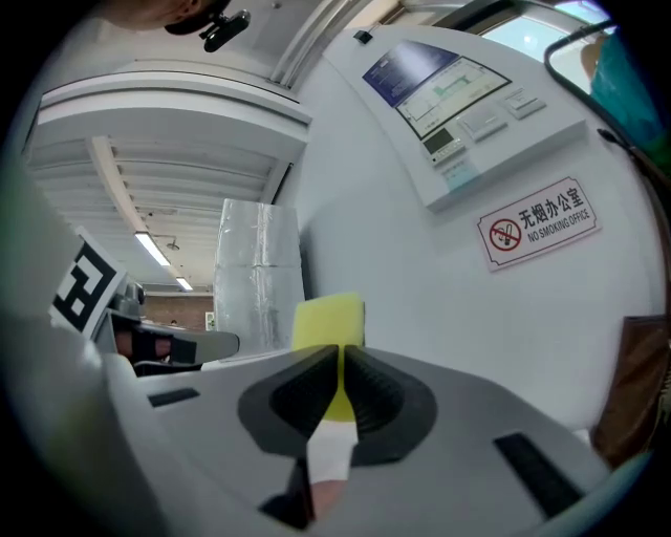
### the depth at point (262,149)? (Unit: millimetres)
1014 mm

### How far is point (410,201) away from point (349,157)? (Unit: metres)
0.42 m

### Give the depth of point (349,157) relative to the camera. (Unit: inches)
25 in

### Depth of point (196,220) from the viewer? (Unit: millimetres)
1859 mm

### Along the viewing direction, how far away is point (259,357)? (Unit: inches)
19 in

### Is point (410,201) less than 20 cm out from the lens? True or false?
false

